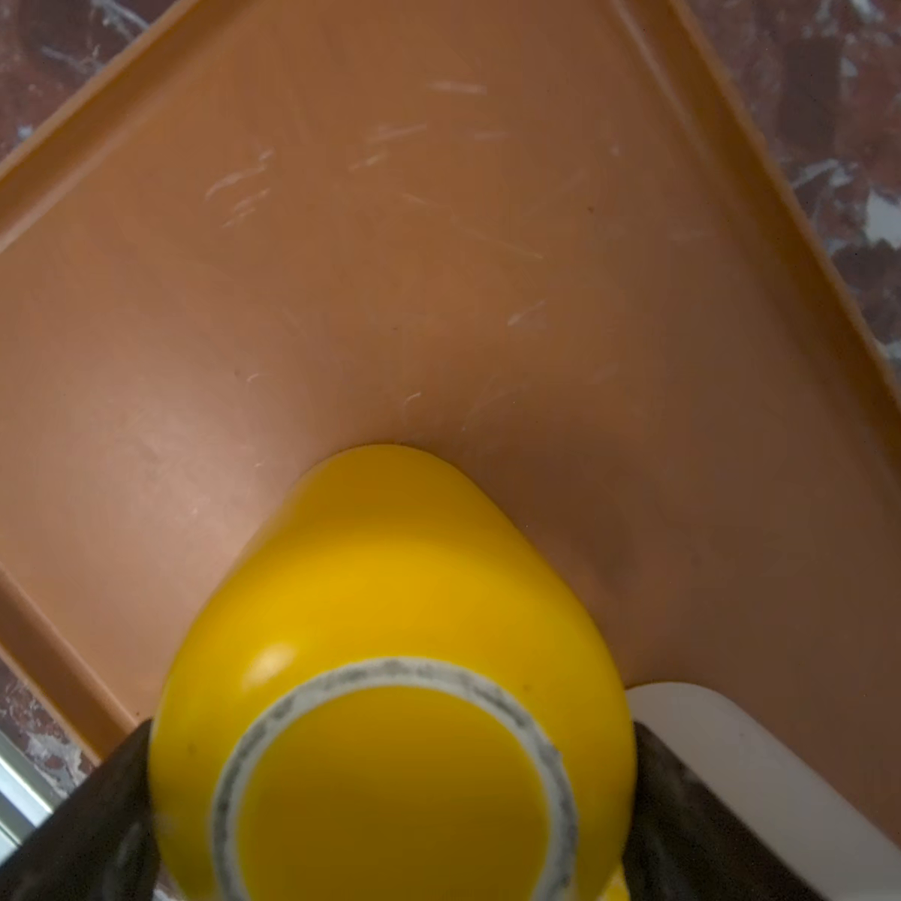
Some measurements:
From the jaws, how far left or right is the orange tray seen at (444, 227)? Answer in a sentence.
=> The left-right offset of the orange tray seen at (444, 227) with respect to the end effector is 2.1 centimetres right.
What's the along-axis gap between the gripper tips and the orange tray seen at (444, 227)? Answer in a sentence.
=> Looking down the gripper's axis, the fingertips are behind the orange tray seen at (444, 227) by 10.8 centimetres.
